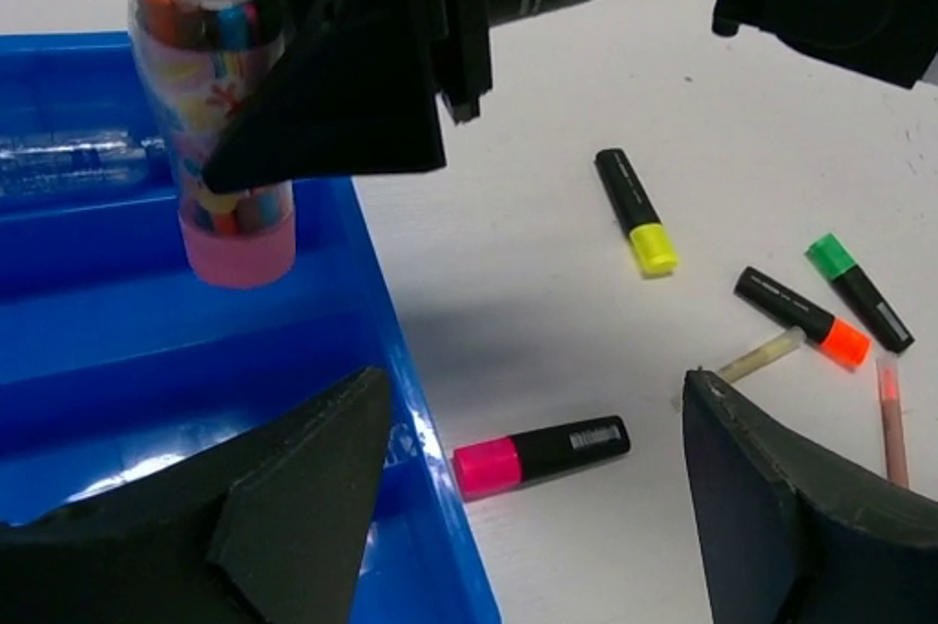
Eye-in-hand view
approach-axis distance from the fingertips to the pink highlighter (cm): 10.8
